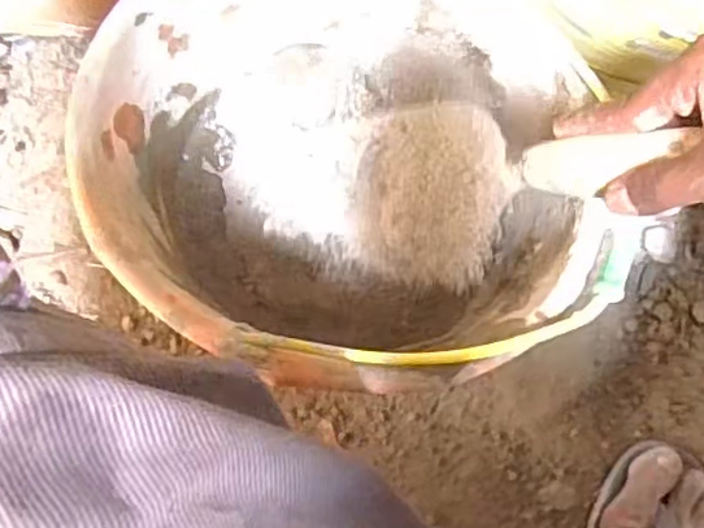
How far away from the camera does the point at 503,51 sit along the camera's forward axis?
50.3 cm

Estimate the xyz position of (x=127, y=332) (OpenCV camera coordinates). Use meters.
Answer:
(-0.178, 0.053, 0.631)

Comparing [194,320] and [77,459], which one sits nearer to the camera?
[77,459]

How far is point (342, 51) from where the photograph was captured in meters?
0.57

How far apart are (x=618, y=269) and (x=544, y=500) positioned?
27.9 centimetres

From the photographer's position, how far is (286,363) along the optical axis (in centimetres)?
41.4

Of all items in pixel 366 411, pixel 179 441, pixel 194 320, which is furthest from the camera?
pixel 366 411

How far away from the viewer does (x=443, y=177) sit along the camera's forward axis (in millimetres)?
448

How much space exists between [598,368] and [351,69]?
32.0 cm

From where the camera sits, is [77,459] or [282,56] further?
[282,56]

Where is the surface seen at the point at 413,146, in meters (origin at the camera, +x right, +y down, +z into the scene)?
(0.037, -0.070, 0.459)

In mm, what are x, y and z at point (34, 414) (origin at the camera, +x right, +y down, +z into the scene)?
(-91, 43, 229)

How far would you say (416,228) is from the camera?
45.2cm

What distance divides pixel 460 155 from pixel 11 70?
0.43 metres

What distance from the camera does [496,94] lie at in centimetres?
53.0

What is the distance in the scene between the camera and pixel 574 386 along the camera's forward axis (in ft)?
2.08

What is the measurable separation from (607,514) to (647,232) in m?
0.23

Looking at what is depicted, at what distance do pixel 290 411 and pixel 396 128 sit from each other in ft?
0.90

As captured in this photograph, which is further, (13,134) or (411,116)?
(13,134)

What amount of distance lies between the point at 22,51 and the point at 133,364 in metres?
0.50

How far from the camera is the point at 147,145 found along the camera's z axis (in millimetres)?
518

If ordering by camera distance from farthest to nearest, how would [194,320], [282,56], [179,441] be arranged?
[282,56] > [194,320] > [179,441]

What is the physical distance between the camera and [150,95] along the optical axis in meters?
0.51
